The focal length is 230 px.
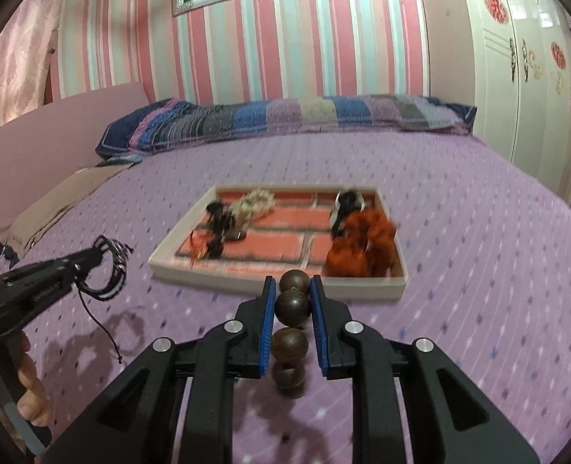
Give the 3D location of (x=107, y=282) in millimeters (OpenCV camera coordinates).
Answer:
(-293, 84, 294)

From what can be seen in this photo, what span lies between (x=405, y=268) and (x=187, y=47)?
197.9 cm

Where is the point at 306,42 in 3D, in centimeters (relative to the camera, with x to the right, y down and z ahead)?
(14.1, -130.0, 121.6)

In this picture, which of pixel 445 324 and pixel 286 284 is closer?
pixel 286 284

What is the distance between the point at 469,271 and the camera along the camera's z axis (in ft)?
0.811

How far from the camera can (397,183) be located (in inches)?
19.06

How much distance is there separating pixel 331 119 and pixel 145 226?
88.4 centimetres

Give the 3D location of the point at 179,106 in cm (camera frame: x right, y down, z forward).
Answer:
(-75.7, -88.4, 136.8)

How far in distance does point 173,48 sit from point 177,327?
1.995m

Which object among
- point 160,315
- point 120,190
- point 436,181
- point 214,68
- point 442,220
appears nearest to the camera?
point 160,315

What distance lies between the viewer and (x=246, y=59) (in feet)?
4.326

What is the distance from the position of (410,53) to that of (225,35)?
135.2 cm

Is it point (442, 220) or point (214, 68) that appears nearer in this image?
point (442, 220)

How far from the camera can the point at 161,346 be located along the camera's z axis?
2.44 inches

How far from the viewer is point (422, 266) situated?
27.6 cm

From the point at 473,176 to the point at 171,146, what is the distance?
1.291m

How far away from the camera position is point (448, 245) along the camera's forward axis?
0.297 meters

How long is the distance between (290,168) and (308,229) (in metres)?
0.280

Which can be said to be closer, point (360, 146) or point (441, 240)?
point (441, 240)

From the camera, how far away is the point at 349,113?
0.951m

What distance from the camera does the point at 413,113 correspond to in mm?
949

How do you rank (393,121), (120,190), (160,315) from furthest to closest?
1. (393,121)
2. (120,190)
3. (160,315)

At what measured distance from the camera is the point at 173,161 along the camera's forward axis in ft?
2.793
